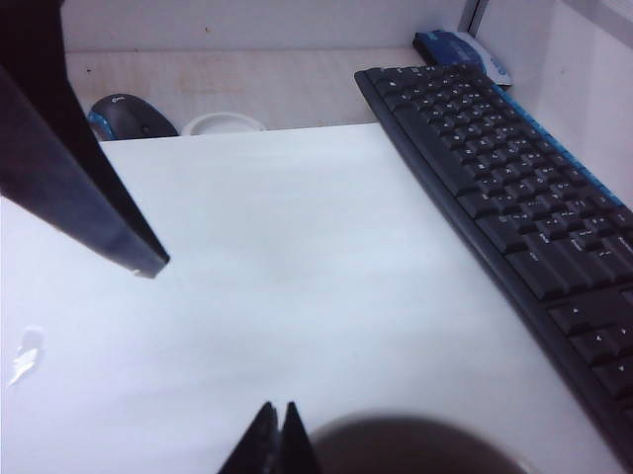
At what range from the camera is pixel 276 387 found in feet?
0.792

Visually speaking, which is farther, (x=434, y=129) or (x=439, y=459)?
(x=434, y=129)

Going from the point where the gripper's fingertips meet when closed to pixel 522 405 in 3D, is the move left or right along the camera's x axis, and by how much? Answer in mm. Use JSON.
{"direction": "right", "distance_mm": 120}

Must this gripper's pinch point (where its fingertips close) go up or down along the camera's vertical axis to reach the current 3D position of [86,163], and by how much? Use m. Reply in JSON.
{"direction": "up", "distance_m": 0.057}

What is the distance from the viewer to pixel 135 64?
543 millimetres

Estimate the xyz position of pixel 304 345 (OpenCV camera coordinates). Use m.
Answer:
(-0.010, 0.064, 0.260)

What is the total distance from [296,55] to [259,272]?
0.414 metres

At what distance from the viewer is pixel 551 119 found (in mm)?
536

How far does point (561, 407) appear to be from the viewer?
25.3 centimetres

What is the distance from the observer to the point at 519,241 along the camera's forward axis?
301 millimetres

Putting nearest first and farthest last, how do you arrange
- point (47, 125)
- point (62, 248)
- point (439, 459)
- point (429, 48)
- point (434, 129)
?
point (47, 125) → point (439, 459) → point (62, 248) → point (434, 129) → point (429, 48)

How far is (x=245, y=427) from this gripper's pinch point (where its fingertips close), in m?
0.146

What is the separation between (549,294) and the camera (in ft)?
0.898

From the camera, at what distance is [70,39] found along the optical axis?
53.3 centimetres

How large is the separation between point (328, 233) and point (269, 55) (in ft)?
1.224

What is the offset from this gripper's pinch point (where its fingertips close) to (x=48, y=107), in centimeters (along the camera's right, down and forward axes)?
(-6.2, -7.0, 2.1)

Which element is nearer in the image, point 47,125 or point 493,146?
point 47,125

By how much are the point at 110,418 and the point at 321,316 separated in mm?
123

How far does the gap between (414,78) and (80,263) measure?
34.1 cm

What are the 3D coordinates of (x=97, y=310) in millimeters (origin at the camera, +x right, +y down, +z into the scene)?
(-129, 43, 259)

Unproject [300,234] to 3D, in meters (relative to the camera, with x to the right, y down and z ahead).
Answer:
(-0.016, -0.001, 0.318)

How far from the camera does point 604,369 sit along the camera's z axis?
0.241 metres

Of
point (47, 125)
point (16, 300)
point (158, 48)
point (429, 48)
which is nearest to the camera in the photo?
point (47, 125)

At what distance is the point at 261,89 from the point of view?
542mm

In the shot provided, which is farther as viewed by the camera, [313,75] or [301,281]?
[313,75]

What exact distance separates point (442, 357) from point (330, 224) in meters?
0.121

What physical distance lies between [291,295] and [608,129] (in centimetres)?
39.0
